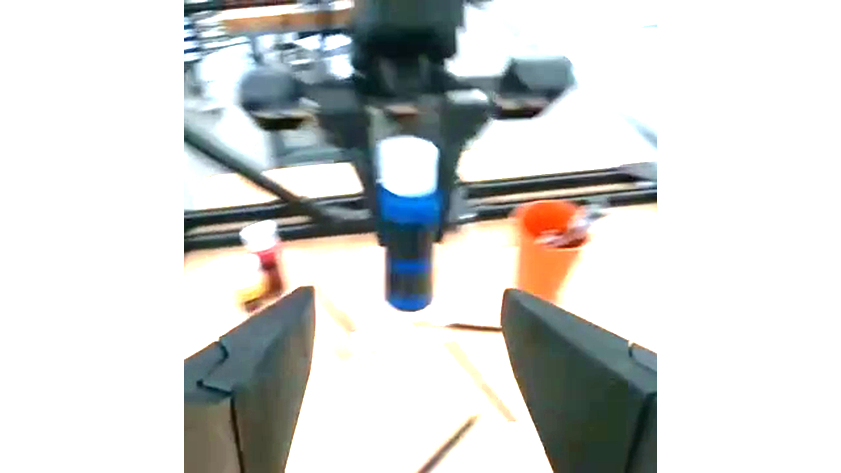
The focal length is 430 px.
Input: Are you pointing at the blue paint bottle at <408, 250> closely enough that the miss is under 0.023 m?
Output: no
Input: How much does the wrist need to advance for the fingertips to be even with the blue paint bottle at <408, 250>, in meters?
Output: roughly 0.122 m
